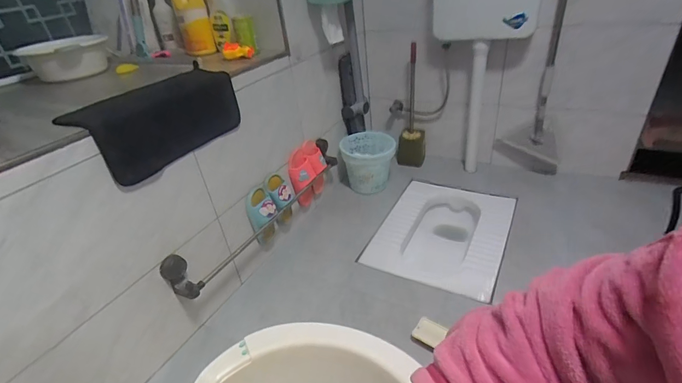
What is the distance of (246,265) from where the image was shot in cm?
112.4

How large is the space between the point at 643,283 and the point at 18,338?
0.902 metres

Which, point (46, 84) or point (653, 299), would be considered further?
point (46, 84)

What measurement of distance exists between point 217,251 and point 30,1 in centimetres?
108.3

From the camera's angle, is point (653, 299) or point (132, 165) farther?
point (132, 165)

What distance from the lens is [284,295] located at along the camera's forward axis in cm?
104.7

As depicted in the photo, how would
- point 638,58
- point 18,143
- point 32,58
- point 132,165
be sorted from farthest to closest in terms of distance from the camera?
point 638,58 > point 32,58 > point 132,165 > point 18,143

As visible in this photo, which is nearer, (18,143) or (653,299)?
(653,299)

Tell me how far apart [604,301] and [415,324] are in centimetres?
75.7

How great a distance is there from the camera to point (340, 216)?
1364mm

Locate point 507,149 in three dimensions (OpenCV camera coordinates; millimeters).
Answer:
(707, -178, 1502)

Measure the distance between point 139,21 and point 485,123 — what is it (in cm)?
132.8

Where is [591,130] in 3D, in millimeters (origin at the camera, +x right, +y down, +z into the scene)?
(955, -232, 1348)

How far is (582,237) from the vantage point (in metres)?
1.247

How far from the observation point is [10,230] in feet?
1.949

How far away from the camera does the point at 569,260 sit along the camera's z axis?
117.3 cm

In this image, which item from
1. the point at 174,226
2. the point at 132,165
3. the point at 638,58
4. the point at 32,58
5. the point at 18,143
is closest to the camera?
the point at 18,143

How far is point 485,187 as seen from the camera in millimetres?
1480

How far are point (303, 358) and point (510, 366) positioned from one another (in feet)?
1.691

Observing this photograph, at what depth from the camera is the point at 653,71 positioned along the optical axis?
1209 millimetres

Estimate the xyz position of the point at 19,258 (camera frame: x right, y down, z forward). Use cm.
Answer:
(-55.8, 11.7, 61.6)

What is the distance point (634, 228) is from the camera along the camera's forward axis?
1.222 metres

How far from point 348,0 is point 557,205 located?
109.7cm
